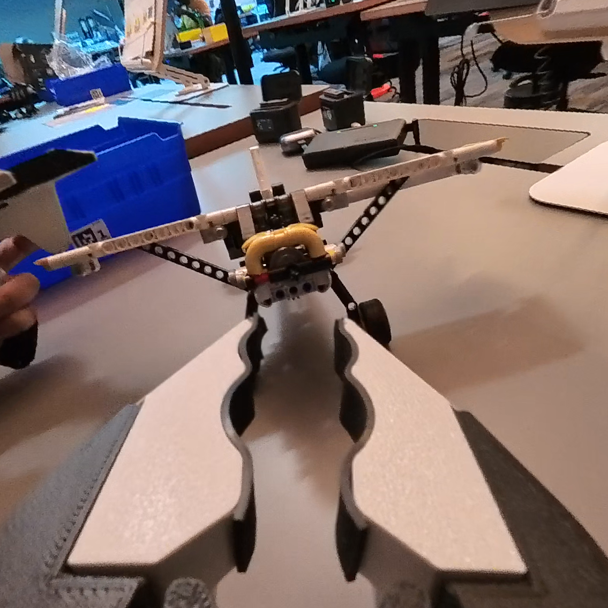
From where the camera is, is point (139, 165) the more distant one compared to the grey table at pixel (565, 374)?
yes
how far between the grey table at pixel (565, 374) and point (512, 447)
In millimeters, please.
60 millimeters
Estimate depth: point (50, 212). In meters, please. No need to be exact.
0.31 meters
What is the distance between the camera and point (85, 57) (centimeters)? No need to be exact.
188 centimeters
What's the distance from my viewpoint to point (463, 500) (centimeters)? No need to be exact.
7 centimeters
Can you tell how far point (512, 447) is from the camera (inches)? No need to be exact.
8 inches
